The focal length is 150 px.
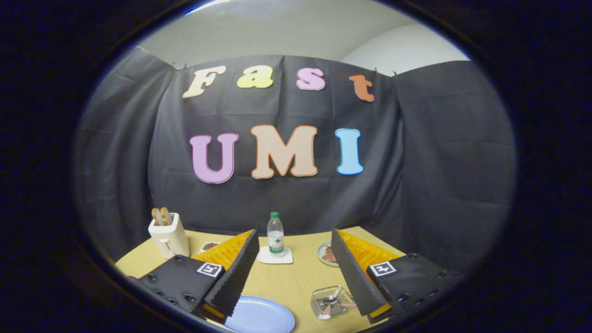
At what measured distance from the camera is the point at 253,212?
753mm

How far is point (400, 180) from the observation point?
0.870m

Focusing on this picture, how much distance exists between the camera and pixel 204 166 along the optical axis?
2.353 feet

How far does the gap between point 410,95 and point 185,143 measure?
5.023 ft

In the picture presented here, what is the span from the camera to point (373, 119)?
86.5cm

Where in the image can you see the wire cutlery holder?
(330, 301)

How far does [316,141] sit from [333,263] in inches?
26.96

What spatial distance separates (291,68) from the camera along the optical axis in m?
0.804

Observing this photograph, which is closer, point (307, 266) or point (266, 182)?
point (307, 266)

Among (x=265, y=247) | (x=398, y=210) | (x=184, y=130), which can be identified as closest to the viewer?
(x=265, y=247)

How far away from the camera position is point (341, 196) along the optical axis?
0.832m

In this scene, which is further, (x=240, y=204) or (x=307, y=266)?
(x=240, y=204)

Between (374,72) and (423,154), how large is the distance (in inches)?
34.10

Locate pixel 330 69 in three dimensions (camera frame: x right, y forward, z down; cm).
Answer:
(23.4, 84.1, -86.8)

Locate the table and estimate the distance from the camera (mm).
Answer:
(296, 278), 391 mm

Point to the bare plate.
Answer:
(262, 317)

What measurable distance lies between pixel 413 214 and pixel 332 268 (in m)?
0.696

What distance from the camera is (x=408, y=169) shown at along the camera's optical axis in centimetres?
82.6

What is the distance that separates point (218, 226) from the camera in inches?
28.27

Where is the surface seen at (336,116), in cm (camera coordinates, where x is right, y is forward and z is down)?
(22.8, 83.4, -38.5)
